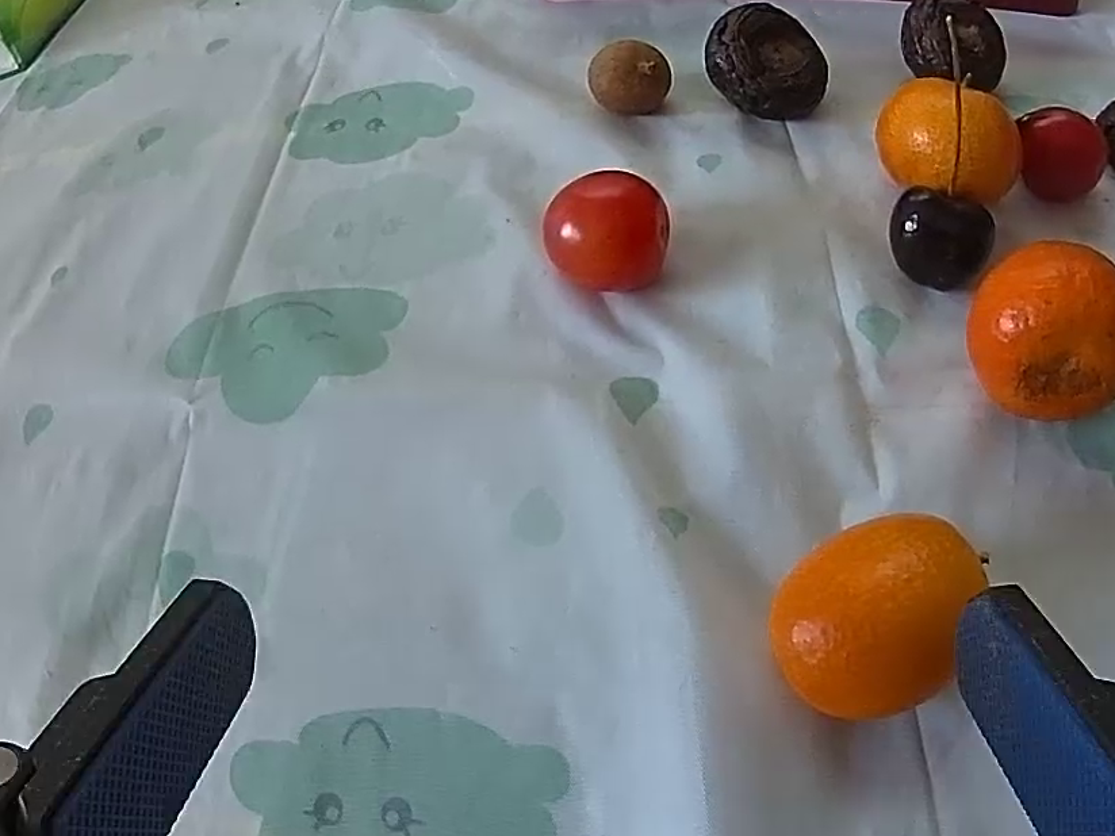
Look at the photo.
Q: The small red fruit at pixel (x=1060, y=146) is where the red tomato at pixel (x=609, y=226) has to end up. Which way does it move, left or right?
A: right
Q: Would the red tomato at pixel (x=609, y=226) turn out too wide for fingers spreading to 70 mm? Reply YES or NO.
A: NO
